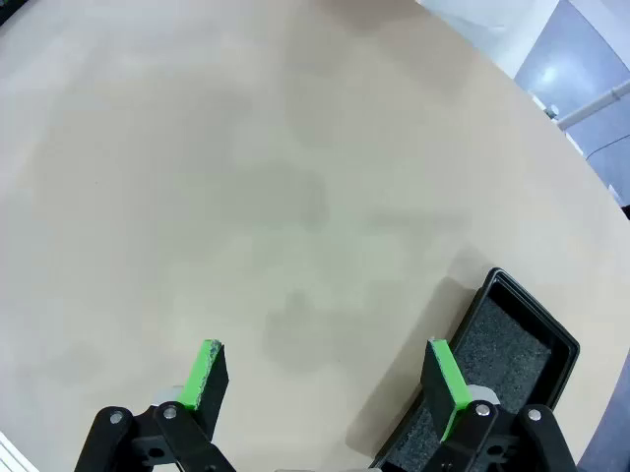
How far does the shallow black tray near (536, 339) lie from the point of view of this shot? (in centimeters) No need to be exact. 27 centimeters.
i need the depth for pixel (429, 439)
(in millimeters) 237 millimeters.
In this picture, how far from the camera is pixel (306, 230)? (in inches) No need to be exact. 10 inches.
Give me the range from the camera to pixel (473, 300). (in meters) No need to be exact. 0.25 meters.
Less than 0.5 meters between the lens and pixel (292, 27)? Yes.
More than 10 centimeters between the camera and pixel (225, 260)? Yes.
